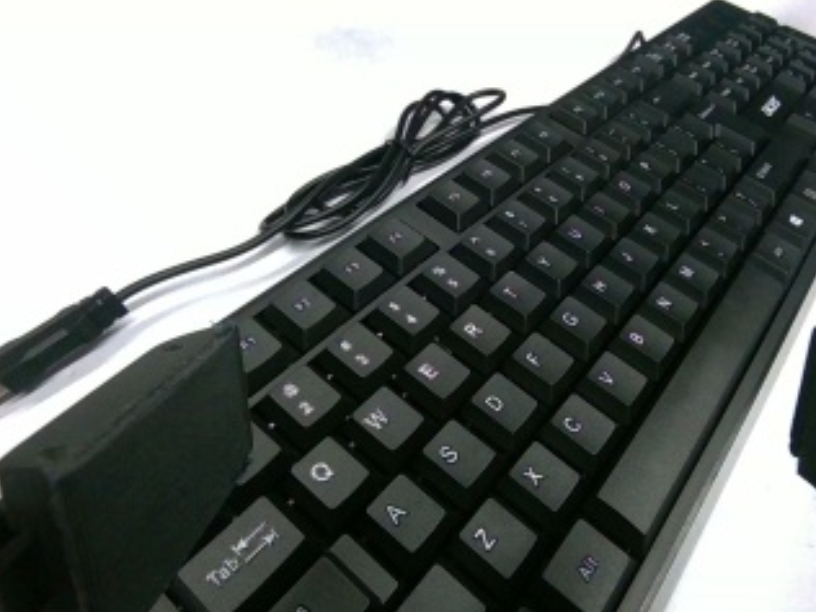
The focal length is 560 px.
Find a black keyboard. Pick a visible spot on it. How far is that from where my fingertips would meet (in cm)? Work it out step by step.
Where the fingertips would meet: at (517, 344), depth ≈ 11.4 cm
Black keyboard: at (510, 357), depth ≈ 15.8 cm
Forward = object depth - fingertip depth = 15.8 - 11.4 = 4.4 cm
Right of the fingertips ≈ 0.2 cm
Down from the fingertips ≈ 0.7 cm
Total distance = √(forward² + right² + down²) = √(4.4² + 0.2² + 0.7²) = 4.5 cm
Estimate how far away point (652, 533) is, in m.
0.13
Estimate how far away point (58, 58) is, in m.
0.26
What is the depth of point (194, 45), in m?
0.28
